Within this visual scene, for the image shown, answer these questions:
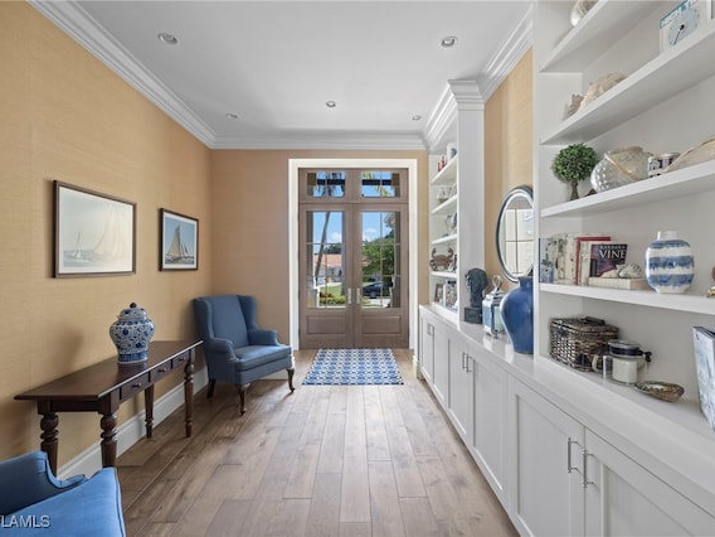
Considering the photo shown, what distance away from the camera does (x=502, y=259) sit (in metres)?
2.74

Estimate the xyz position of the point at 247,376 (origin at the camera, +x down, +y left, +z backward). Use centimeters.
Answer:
(100, 102, -338)

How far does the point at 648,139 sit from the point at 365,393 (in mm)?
3092

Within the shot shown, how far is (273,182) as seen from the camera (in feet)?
14.7

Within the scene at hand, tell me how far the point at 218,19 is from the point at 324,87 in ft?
3.48

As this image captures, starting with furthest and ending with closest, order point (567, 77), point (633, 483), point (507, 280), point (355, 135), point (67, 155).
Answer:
1. point (355, 135)
2. point (507, 280)
3. point (67, 155)
4. point (567, 77)
5. point (633, 483)

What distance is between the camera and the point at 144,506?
207 cm

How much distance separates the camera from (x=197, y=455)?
261 cm

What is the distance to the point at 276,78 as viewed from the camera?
9.93 feet

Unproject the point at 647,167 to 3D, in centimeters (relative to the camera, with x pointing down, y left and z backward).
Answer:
(-37, -105, -128)

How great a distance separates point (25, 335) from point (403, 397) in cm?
290

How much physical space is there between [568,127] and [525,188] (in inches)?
30.8

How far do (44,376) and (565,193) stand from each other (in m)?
2.96

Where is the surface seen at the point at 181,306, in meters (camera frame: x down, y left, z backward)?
(0.39, 1.75, -3.66)

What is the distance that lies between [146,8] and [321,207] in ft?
10.6

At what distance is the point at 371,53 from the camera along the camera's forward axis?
2625 mm

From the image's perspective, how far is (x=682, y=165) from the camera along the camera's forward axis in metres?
1.06

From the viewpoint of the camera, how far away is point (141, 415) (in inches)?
115

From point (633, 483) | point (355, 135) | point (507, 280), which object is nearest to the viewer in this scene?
point (633, 483)

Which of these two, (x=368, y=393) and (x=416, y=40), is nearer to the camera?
(x=416, y=40)

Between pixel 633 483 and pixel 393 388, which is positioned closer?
pixel 633 483

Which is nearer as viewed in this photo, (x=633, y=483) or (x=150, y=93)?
(x=633, y=483)

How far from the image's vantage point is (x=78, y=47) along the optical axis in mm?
2325
